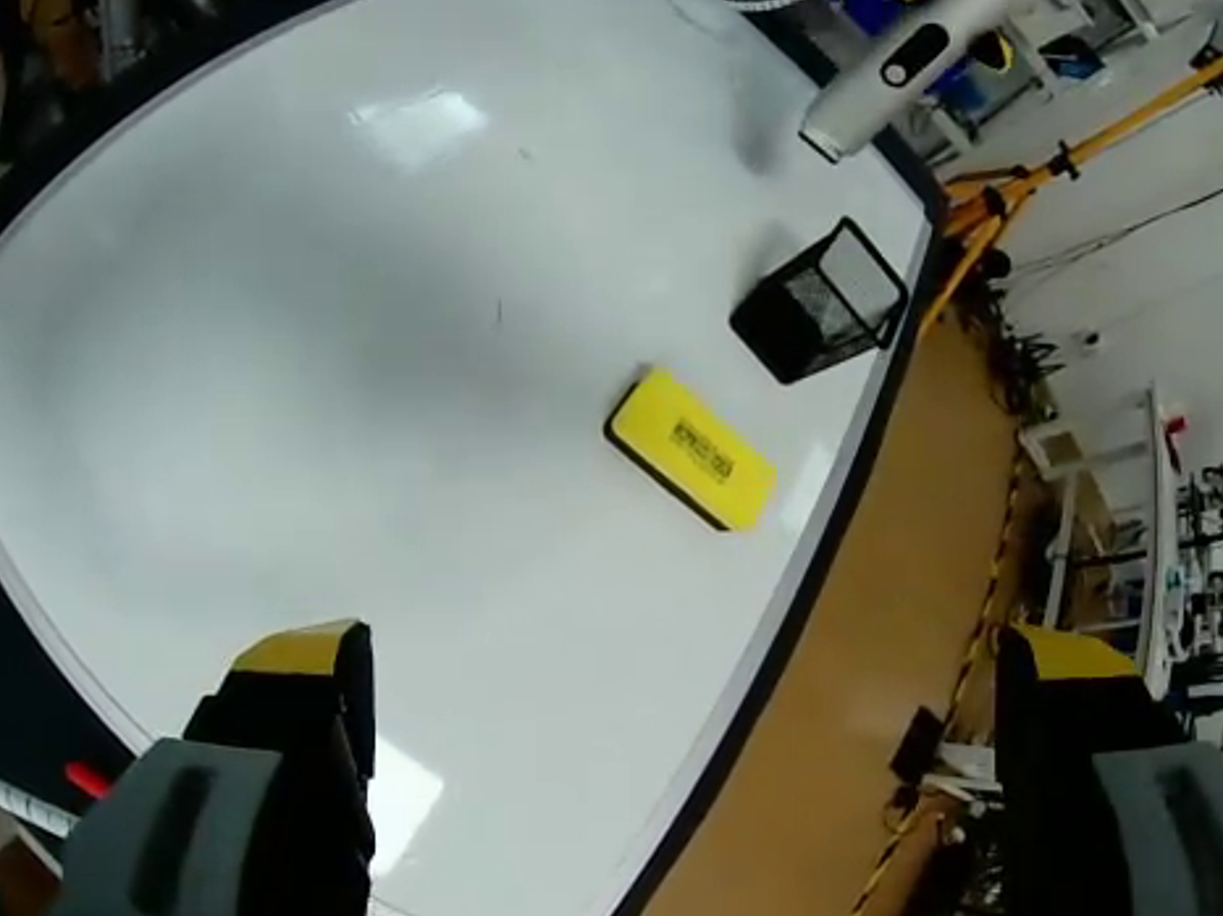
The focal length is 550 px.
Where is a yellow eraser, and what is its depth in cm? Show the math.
Position in the image: (662, 429)
Opposite edges: (628, 396), (762, 514)
Size in the image = √((762 − 628)² + (514 − 396)²) = 179 px
Actual size ≈ 11.4 cm
Distance from the camera = focal length × actual size ÷ size in the image = 550 × 11.4 ÷ 179 = 35.0 cm
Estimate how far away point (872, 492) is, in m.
1.575
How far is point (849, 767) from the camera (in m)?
1.257
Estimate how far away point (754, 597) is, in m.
0.354
